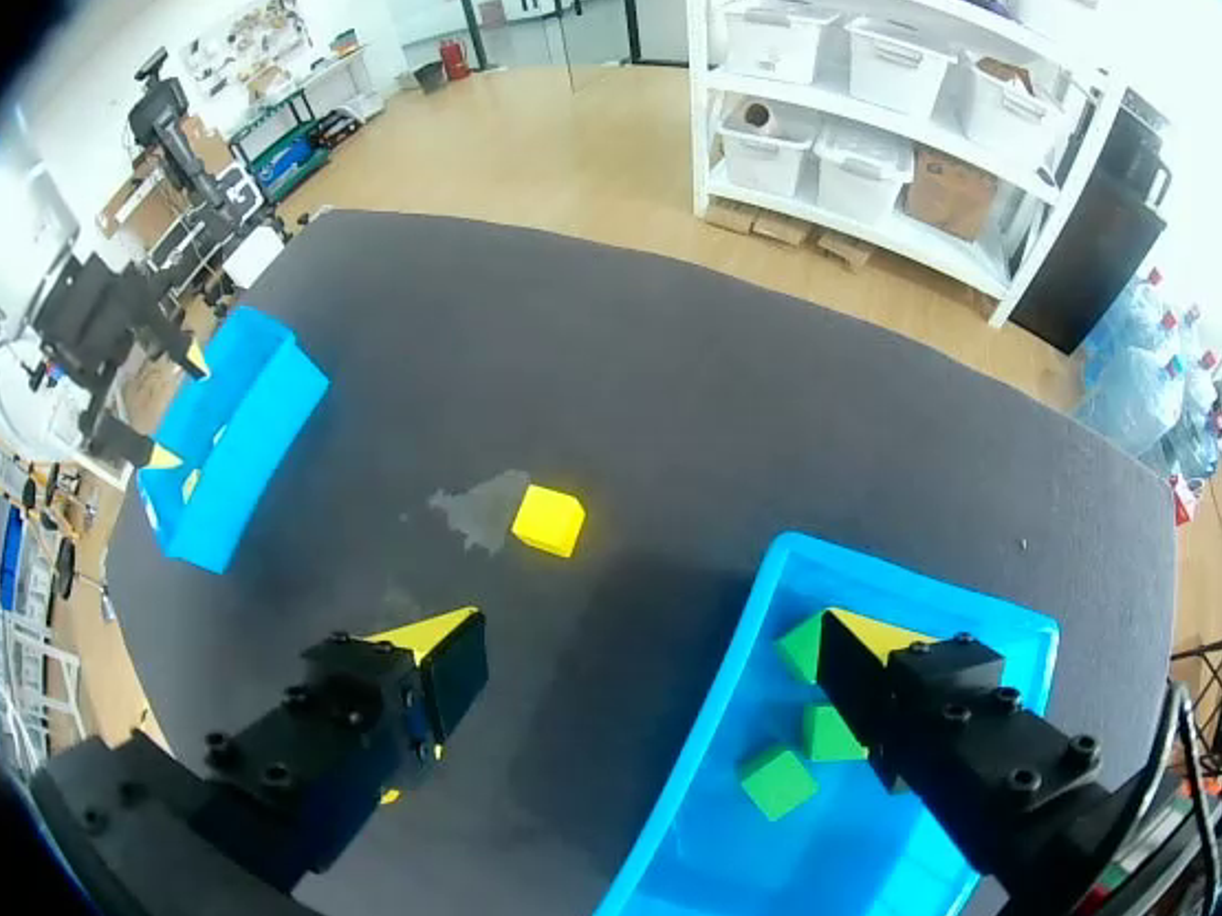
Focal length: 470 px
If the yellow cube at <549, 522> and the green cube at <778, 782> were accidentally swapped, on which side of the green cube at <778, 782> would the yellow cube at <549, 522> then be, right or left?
right
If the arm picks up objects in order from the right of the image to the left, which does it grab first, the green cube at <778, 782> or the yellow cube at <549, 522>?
the green cube
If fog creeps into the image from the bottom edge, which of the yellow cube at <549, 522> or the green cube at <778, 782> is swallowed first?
the green cube
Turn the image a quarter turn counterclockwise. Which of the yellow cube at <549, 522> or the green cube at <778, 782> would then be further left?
the yellow cube
